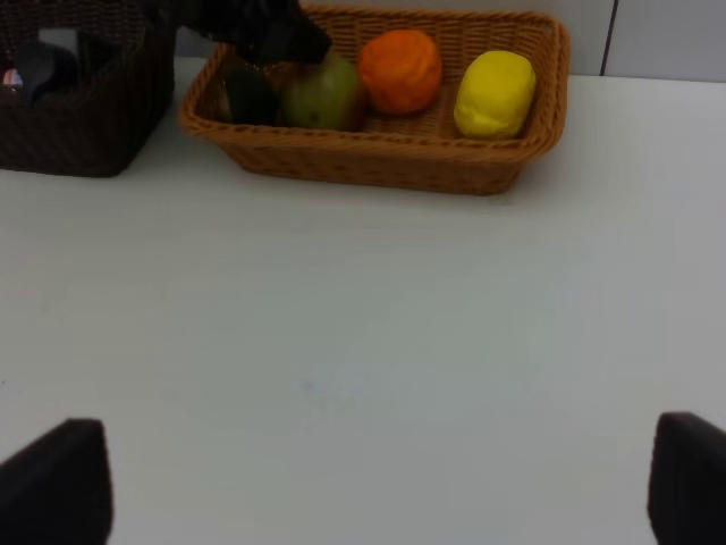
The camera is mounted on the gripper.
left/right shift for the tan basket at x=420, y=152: 3.9 centimetres to the right
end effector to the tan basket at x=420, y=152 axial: 38.4 centimetres
